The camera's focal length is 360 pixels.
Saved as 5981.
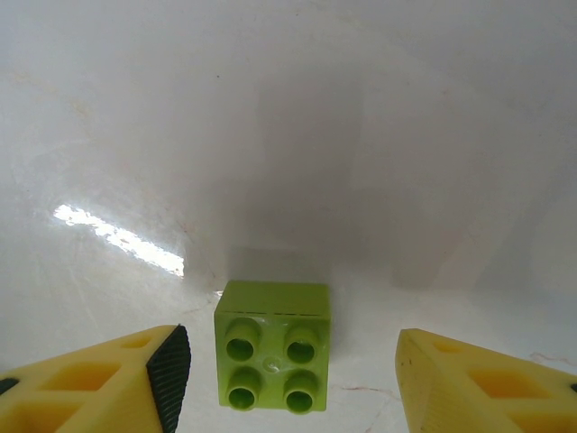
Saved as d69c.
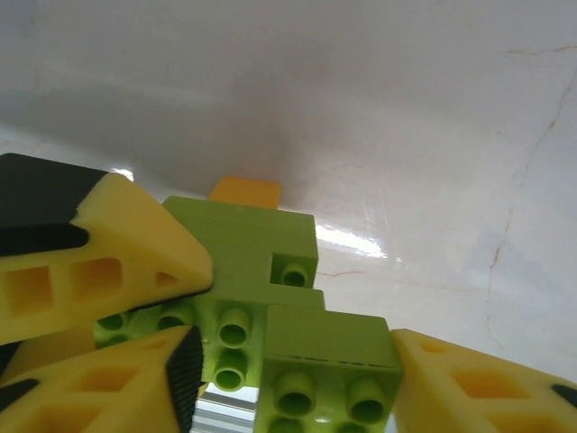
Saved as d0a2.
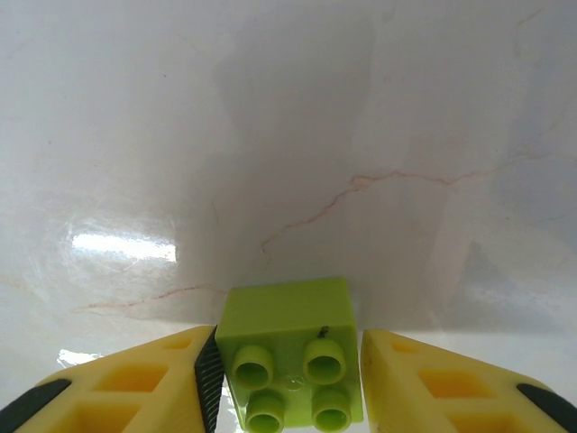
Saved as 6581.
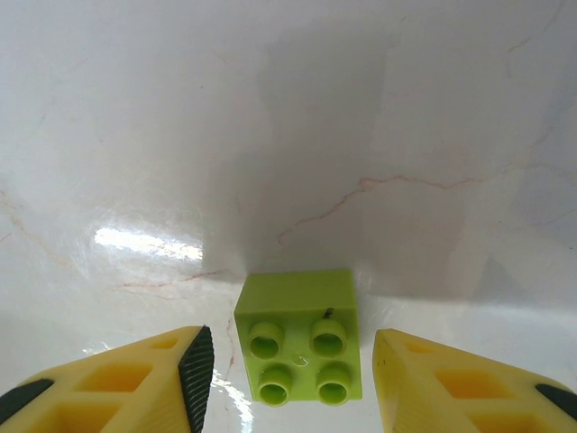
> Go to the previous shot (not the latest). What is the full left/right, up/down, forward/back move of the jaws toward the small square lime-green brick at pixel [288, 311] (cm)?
Left by 0.1 cm / up by 1.4 cm / back by 0.4 cm.
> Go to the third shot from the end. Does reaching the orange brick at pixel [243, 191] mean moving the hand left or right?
Left.
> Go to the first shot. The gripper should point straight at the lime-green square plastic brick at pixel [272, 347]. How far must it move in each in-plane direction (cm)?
Left by 0.5 cm / down by 0.3 cm.
